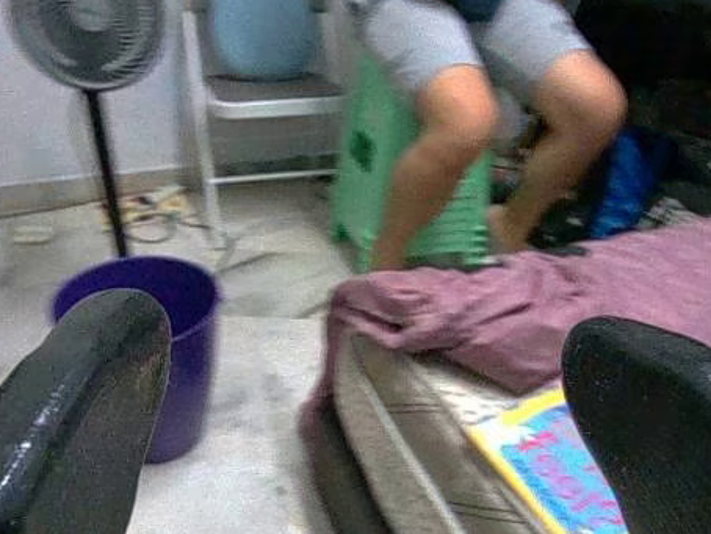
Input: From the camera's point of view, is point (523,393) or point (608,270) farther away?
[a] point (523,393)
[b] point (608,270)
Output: b
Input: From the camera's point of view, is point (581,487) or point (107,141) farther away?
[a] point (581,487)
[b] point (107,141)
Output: b
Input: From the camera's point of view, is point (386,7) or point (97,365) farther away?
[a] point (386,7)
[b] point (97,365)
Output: a
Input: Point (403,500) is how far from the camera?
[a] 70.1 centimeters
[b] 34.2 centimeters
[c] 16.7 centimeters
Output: a
